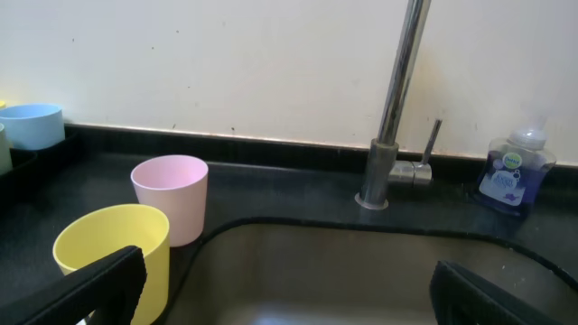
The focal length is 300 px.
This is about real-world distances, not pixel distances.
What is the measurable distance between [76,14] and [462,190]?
2.070ft

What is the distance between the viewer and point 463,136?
479 mm

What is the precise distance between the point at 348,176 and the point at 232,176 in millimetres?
183

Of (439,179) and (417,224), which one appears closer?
(417,224)

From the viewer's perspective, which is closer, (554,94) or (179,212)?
(179,212)

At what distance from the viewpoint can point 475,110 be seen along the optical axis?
1.510ft

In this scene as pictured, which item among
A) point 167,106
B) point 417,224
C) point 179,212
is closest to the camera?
point 179,212

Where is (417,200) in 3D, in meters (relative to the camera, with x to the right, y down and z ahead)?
(0.189, 0.052, 0.428)

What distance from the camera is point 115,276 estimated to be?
81mm

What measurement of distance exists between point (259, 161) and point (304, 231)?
0.16 meters

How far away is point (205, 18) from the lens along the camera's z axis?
0.41m

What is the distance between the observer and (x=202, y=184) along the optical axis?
0.30m

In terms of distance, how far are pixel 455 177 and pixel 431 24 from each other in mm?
243

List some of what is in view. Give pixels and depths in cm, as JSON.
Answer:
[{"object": "soap bottle", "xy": [511, 171], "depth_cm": 40.0}]

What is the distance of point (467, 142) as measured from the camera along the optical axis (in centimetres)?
48.2

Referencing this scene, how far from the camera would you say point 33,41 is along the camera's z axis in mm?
430

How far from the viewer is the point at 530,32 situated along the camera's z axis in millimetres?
413

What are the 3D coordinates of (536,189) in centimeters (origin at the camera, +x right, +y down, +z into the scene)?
(33.9, 3.2, 39.9)
